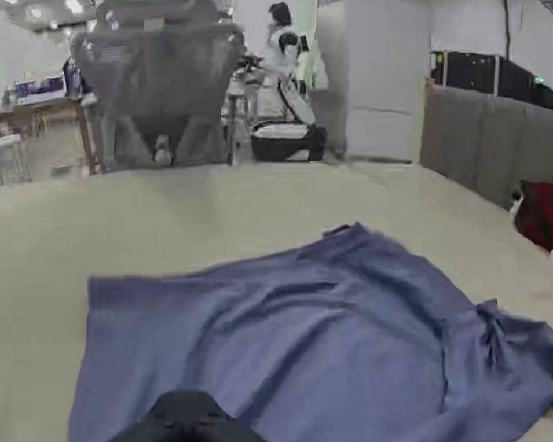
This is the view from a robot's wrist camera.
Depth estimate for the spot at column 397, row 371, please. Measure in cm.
About 34.6 cm from the camera.
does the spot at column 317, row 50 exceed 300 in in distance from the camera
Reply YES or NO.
NO
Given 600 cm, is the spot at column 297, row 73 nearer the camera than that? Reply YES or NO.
YES
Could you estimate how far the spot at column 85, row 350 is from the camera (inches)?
Its depth is about 12.1 in.
